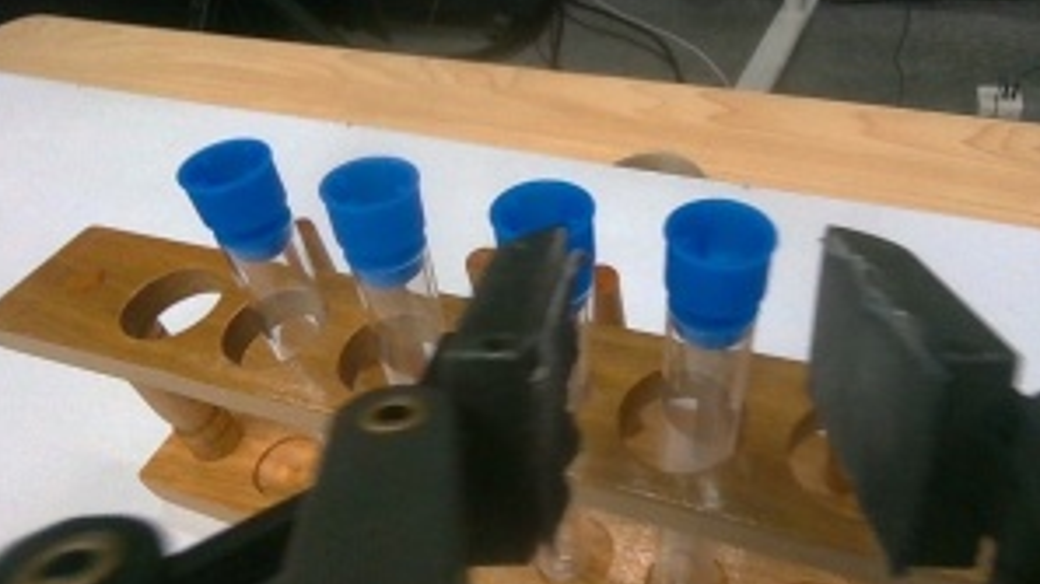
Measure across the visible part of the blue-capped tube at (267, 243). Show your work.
Physical size ≈ 4.3 cm
Edges: (212, 143), (317, 333)
Size in pixels = √((317 - 212)² + (333 - 143)²) = 217 px
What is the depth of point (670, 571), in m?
0.183
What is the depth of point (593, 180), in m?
0.324
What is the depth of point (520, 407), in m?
0.074
